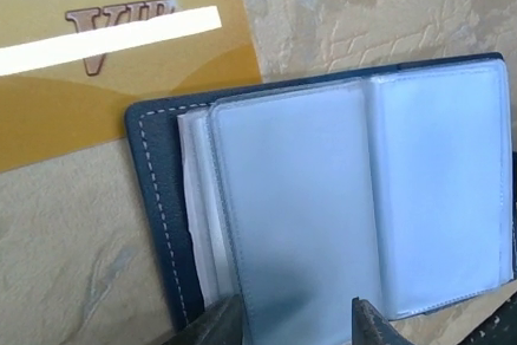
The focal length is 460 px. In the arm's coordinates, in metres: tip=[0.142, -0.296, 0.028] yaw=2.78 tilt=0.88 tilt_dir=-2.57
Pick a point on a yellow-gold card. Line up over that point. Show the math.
Yellow-gold card: at (89, 75)
Where the gripper would land: (280, 300)
Error right in the image: about -0.054 m
Error up in the image: about 0.068 m
Image right, in the arm's axes = (cos(yaw), sin(yaw)) = (cos(2.78), sin(2.78)) = (-0.935, 0.354)
Image up, in the arm's axes = (-sin(yaw), cos(yaw)) = (-0.354, -0.935)
Move = error right * image right + error up * image up = -0.054 * (-0.935, 0.354) + 0.068 * (-0.354, -0.935) = (0.026, -0.083) m
Target = tip + move = (0.142, -0.296) + (0.026, -0.083) = (0.168, -0.379) m
Length of the move = sqrt(0.026^2 + (-0.083)^2) = 0.087 m
Already lined up (within 0.02 m)? 0.087 >= 0.02, so no
